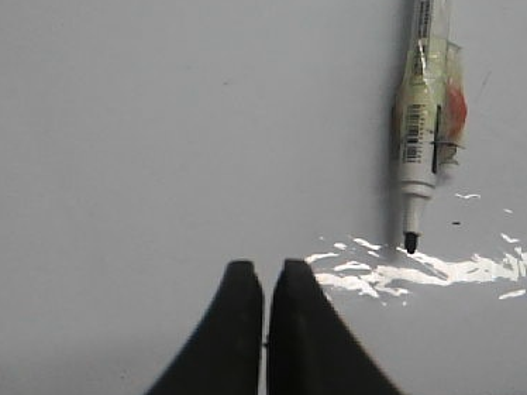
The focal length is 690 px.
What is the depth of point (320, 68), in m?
0.302
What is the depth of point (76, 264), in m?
0.278
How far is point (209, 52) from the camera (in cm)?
30.3
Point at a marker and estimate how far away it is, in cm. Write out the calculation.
Location: (422, 95)
Edge pixels: (401, 88), (446, 93)
Apparent size = √((446 − 401)² + (93 − 88)²) = 45 px
Physical size ≈ 1.8 cm
Distance = focal length × physical size / apparent size = 690 × 1.8 / 45 = 27.6 cm
